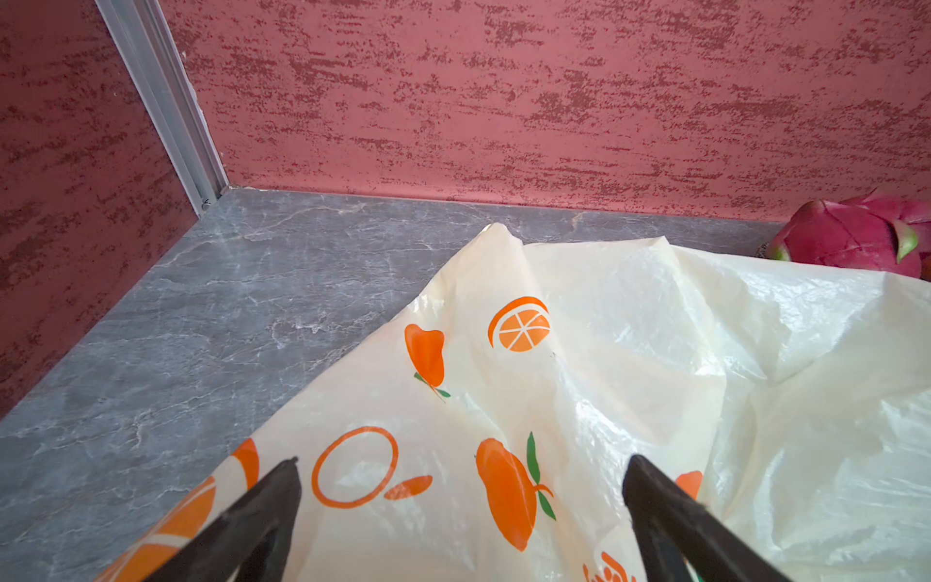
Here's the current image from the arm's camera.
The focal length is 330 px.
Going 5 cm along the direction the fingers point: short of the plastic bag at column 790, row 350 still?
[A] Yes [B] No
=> A
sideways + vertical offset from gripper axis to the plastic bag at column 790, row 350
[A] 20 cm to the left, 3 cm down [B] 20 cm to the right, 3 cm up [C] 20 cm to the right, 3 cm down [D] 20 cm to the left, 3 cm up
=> C
